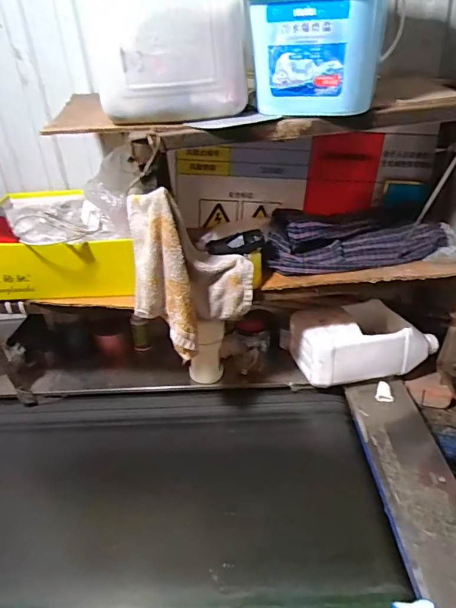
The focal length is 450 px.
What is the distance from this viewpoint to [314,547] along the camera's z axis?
676 millimetres

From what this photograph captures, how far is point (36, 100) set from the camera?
0.959 meters

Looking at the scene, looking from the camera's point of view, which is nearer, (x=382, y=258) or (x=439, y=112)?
(x=439, y=112)

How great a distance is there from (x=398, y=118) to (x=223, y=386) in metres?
0.640

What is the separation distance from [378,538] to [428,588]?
3.75 inches

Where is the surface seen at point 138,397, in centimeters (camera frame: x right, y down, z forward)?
(-19.3, 20.2, 97.8)

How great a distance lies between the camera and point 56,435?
0.962 metres

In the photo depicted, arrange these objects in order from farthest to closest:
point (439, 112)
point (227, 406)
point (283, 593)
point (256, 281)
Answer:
point (227, 406) → point (256, 281) → point (439, 112) → point (283, 593)

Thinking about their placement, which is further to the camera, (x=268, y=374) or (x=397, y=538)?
(x=268, y=374)

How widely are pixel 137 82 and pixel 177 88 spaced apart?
60 millimetres

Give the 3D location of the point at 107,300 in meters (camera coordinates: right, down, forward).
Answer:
(-0.233, -0.007, 0.876)

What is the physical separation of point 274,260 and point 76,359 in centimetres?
54.6

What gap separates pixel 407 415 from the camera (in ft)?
3.032

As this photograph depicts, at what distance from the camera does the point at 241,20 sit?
0.667 metres

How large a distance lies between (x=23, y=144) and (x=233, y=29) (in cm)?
57.4

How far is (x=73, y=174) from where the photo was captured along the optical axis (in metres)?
1.014

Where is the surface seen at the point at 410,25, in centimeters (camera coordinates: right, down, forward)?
(35.0, -53.4, 86.7)

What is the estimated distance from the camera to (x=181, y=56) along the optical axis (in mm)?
657

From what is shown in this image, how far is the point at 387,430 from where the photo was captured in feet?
2.826

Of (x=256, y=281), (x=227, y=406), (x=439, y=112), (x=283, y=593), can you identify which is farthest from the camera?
(x=227, y=406)

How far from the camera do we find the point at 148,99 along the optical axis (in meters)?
0.690

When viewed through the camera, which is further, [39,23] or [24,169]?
[24,169]

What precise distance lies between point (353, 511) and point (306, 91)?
2.149 ft
